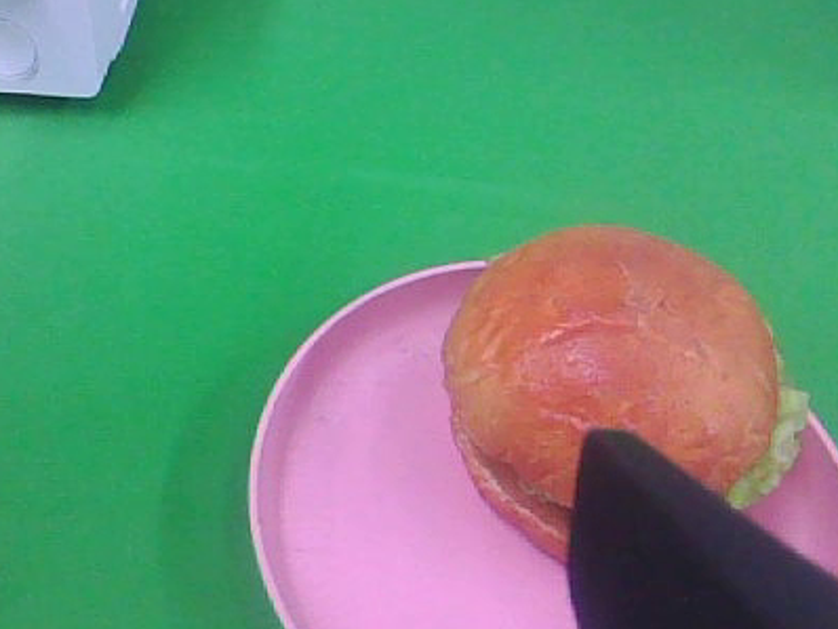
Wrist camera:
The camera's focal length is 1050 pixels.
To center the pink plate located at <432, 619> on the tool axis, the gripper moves 6 centimeters right and 18 centimeters down.
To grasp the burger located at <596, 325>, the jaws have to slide right.
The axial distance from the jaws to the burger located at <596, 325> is 19 centimeters.
